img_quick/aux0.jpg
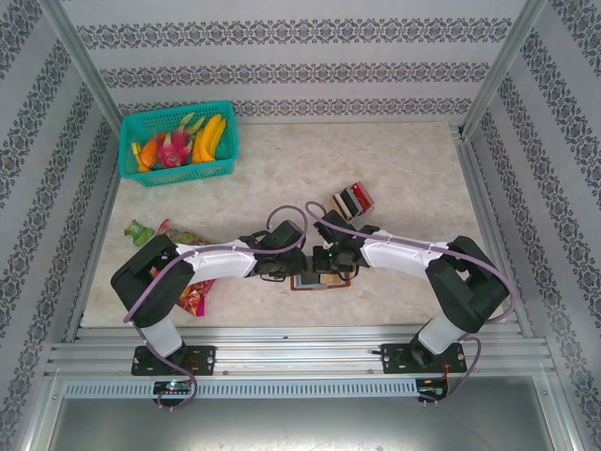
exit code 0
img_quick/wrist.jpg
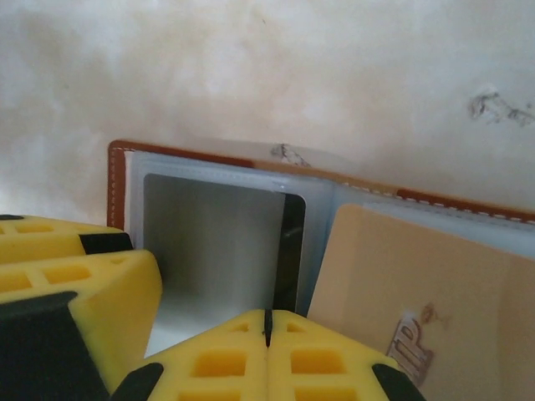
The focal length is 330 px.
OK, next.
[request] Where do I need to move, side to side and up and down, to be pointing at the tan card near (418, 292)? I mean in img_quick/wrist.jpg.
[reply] 33 mm to the right and 22 mm up.
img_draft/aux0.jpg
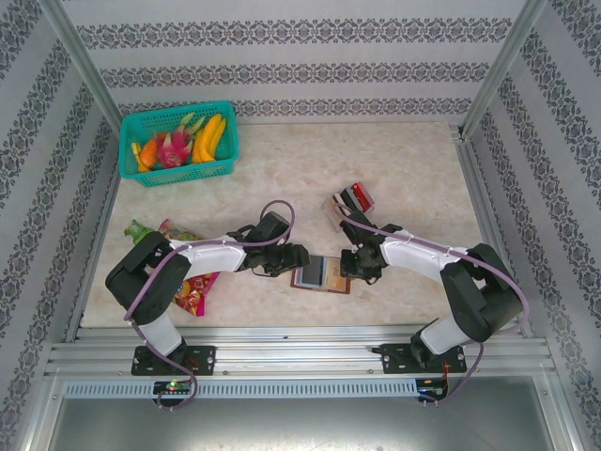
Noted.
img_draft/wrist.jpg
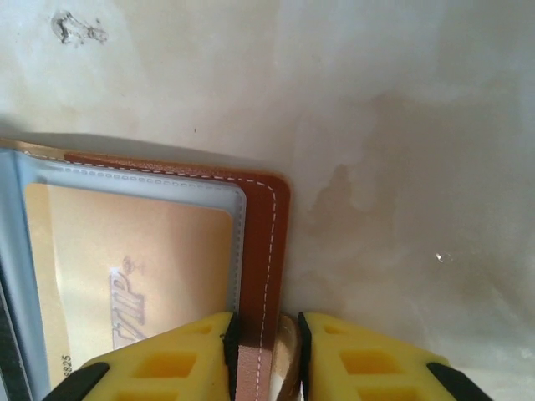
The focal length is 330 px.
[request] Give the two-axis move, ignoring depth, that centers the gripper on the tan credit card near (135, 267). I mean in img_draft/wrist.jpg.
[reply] 38 mm to the left and 17 mm up.
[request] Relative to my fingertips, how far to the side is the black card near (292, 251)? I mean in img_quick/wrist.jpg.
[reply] 7 mm to the right.
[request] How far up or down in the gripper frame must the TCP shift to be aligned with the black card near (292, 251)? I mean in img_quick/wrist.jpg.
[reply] 18 mm up.
